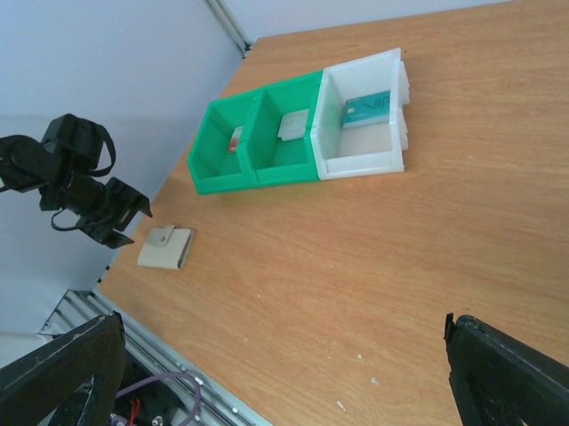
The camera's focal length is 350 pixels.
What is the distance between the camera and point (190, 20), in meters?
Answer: 0.807 meters.
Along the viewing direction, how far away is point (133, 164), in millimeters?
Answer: 769 millimeters.
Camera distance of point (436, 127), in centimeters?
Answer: 49.4 centimeters.
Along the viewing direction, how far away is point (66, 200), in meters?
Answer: 0.465 meters.
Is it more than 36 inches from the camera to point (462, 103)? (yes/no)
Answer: No.
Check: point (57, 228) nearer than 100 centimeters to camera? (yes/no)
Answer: Yes.
